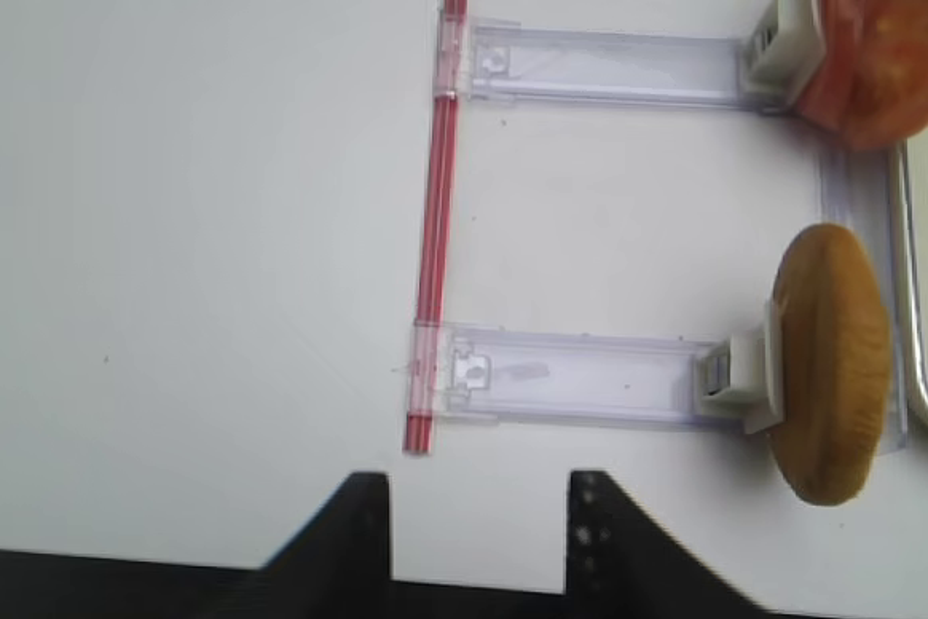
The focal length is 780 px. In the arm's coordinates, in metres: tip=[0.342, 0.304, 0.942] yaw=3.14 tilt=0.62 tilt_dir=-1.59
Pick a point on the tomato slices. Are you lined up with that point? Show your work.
Tomato slices: pixel (884, 72)
Spot straight below the gripper: (467, 535)
Gap right in the picture ≈ 0.159 m
Gap up in the picture ≈ 0.169 m
Picture right, in the arm's axes = (cos(yaw), sin(yaw)) = (cos(3.14), sin(3.14)) = (-1.000, 0.002)
Picture up, in the arm's axes = (-sin(yaw), cos(yaw)) = (-0.002, -1.000)
Move = gap right × picture right + gap up × picture up = 0.159 × (-1.000, 0.002) + 0.169 × (-0.002, -1.000) = (-0.159, -0.169) m
Target = tip + move = (0.342, 0.304) + (-0.159, -0.169) = (0.183, 0.135) m
Distance to move = √((-0.159)² + (-0.169)²) = 0.232 m
Lined up (within 0.02 m)? 0.232 ≥ 0.02, so no
